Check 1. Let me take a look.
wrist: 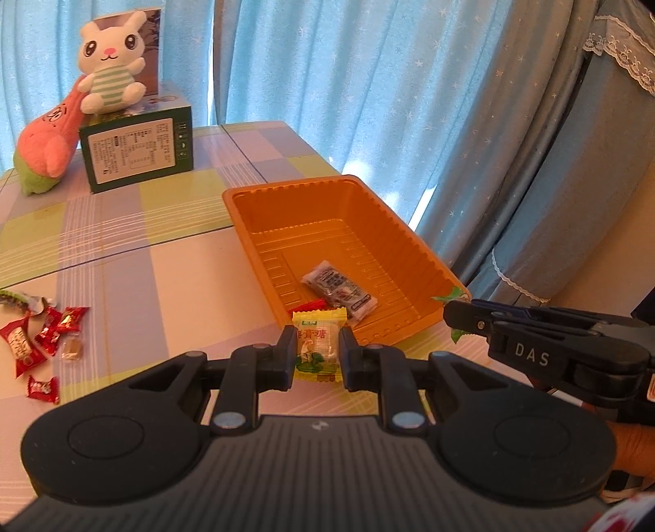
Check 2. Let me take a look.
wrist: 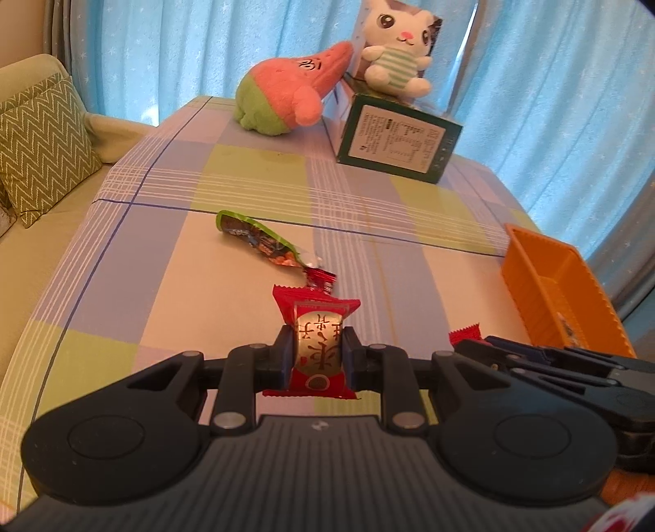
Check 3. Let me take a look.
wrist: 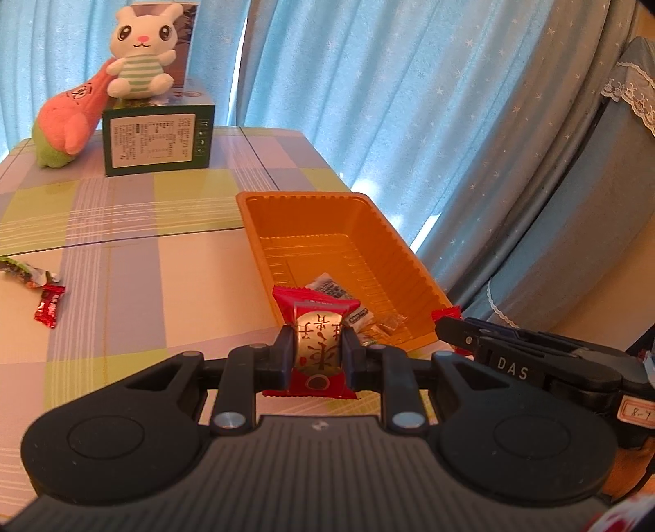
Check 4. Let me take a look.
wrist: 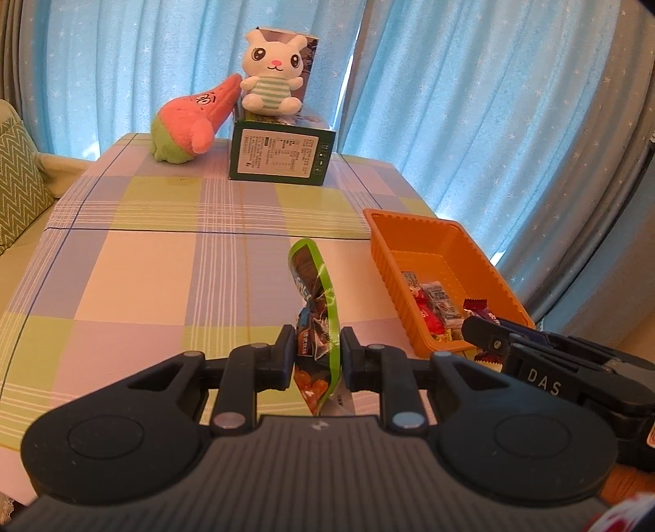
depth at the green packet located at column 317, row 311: 13 centimeters.
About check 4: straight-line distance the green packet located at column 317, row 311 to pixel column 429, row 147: 94 centimeters.
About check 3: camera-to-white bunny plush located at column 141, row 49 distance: 35 centimeters.
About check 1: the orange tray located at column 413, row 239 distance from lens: 38 centimeters.
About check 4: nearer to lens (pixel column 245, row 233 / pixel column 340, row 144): Pixel column 245, row 233.
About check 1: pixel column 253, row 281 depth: 37 centimeters.
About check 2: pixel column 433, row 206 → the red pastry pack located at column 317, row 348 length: 41 centimeters.
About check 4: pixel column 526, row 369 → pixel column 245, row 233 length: 43 centimeters.
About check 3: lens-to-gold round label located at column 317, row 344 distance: 14 centimeters.
